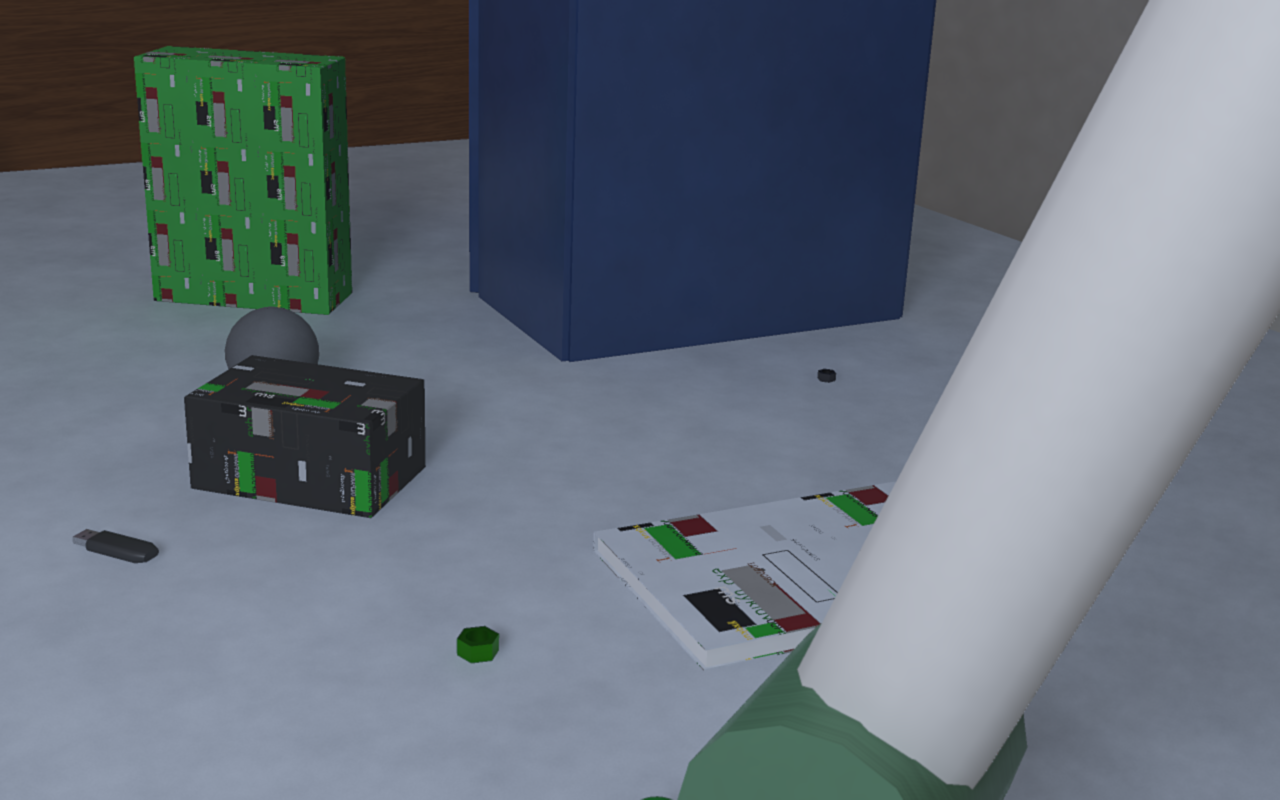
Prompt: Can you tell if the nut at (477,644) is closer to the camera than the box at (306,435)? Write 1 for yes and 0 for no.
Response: 1

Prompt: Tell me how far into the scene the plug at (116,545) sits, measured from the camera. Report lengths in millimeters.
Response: 857 millimeters

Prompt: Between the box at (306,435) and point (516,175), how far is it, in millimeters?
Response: 393 millimeters

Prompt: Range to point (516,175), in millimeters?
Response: 1231 millimeters

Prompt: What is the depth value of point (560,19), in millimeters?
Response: 1115 millimeters

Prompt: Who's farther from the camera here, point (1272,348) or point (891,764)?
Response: Point (1272,348)

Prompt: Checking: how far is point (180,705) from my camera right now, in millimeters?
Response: 723 millimeters

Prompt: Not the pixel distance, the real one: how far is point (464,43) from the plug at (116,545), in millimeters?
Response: 4221 millimeters

